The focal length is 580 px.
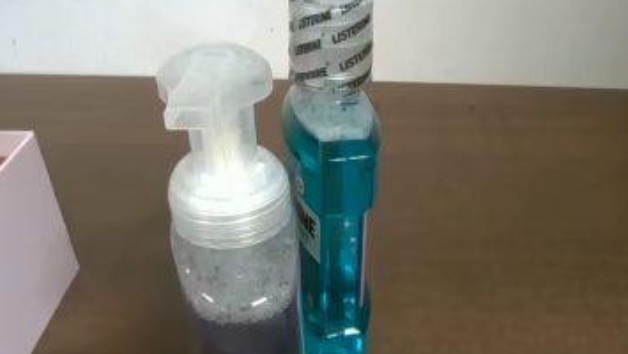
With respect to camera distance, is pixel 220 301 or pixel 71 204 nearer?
pixel 220 301

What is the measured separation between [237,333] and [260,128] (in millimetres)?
337

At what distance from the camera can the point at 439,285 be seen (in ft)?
1.102

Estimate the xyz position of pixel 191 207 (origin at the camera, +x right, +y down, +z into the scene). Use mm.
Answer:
(-38, 10, 185)

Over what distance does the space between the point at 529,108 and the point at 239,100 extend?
1.451 ft

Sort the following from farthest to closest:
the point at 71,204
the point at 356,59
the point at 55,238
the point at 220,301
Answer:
the point at 71,204
the point at 55,238
the point at 356,59
the point at 220,301

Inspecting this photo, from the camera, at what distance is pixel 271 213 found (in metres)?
0.191

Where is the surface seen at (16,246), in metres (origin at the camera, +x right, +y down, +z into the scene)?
(-0.145, 0.035, 0.291)

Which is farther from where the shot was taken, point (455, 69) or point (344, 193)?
point (455, 69)

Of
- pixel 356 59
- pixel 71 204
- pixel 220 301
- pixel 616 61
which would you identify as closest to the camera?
pixel 220 301

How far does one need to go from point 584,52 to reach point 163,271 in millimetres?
468

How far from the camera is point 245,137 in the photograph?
0.183m

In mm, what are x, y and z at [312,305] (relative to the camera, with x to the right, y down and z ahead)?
(0, 58, 258)

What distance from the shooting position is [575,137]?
1.627 ft

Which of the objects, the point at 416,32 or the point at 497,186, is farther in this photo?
the point at 416,32

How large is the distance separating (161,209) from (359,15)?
250mm

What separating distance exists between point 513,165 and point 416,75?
18.5 cm

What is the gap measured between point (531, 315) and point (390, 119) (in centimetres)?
26.0

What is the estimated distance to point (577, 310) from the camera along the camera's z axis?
1.033 feet

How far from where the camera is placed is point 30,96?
1.908 ft

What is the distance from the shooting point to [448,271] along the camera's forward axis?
347 mm

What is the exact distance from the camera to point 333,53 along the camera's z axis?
211 mm

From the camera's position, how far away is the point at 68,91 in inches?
23.22
